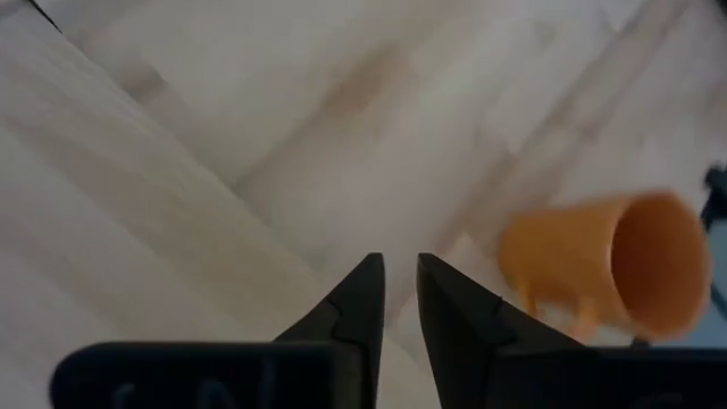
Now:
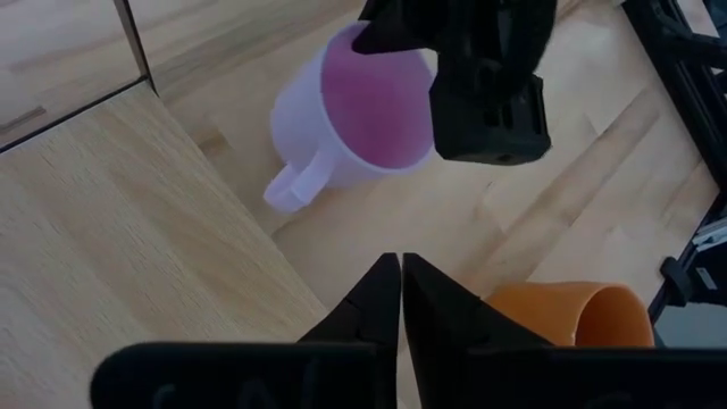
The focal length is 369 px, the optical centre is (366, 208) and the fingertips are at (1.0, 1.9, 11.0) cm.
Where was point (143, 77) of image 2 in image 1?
[23, 1]
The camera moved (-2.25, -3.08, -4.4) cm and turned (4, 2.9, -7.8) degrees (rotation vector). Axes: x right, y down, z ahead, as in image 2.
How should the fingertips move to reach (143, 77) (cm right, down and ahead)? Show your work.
Match in image 1: (23, 1)
Lens distortion: small
Without the rotation = (23, 1) rotated by (-4, -2.9, 7.8) degrees = (32, -20)
Parallax in x = 32 - 143 = -111 px
Pixels from centre = 32 - 366 = -334 px
Depth = (focal length × move right - pixels from centre × move ahead) / parallax = (369 × (-2.25) - (-334) × (-4.4)) / (-111) = (-830.25 - 1469.6) / (-111) = -2299.85 / (-111) = 20.7 cm
Right of the camera = (x - centre x) × depth / focal length = (143 - 366) × 20.7 / 369 = -12.5 cm
Down from the camera = (y - centre y) × depth / focal length = (77 - 208) × 20.7 / 369 = -7.3 cm
From the fingertips = (right, down, depth) - fingertips = (-12.5, -7.3, 20.7) - (1.0, 1.9, 11.0) = (-13.5, -9.2, 9.7) cm
Between the fingers? no
